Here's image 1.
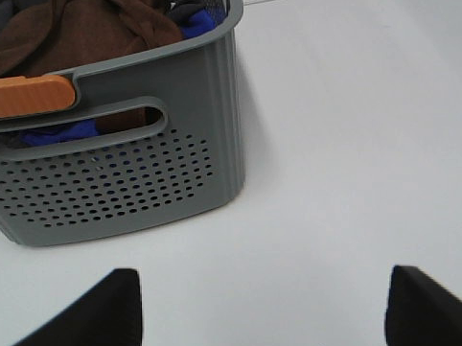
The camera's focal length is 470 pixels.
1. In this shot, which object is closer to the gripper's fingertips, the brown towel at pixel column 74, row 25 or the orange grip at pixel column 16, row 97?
The orange grip.
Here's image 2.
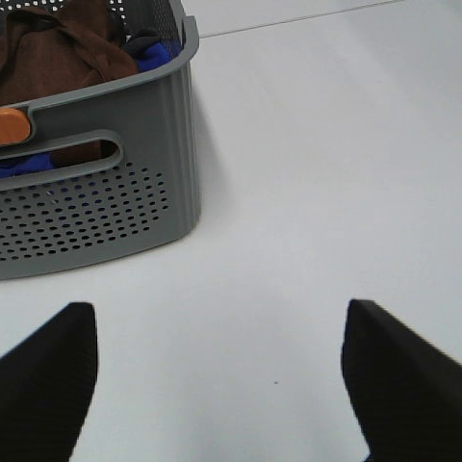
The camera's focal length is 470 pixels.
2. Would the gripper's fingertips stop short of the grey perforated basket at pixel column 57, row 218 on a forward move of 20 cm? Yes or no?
Yes.
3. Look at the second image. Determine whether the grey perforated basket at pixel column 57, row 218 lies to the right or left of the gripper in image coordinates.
Left.
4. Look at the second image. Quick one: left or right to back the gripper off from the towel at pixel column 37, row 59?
Right.
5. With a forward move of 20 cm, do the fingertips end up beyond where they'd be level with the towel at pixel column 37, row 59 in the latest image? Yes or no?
No.
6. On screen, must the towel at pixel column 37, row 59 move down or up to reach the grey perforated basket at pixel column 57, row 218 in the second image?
Down.
